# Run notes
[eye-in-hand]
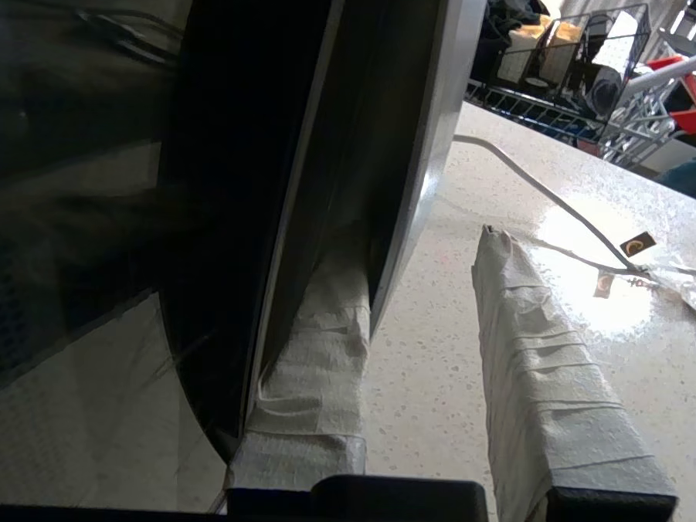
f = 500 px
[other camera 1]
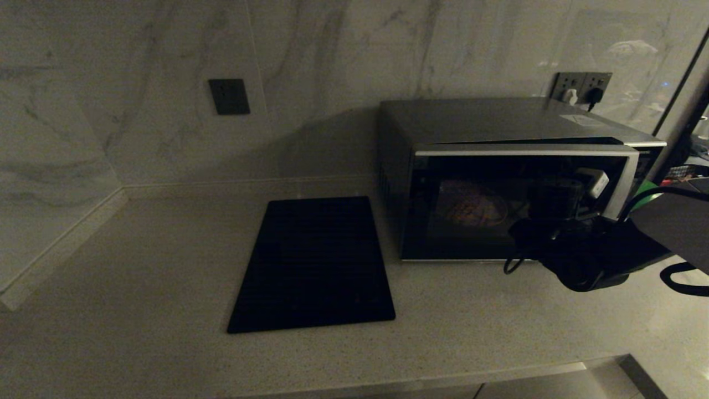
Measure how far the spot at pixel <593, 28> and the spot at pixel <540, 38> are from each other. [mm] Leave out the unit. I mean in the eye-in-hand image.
108
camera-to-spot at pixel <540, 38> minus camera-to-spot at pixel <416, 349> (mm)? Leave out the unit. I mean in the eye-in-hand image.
653
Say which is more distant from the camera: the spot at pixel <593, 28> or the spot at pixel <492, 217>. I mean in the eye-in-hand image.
spot at pixel <593, 28>
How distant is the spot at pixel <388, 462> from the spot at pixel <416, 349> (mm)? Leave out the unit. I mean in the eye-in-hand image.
83
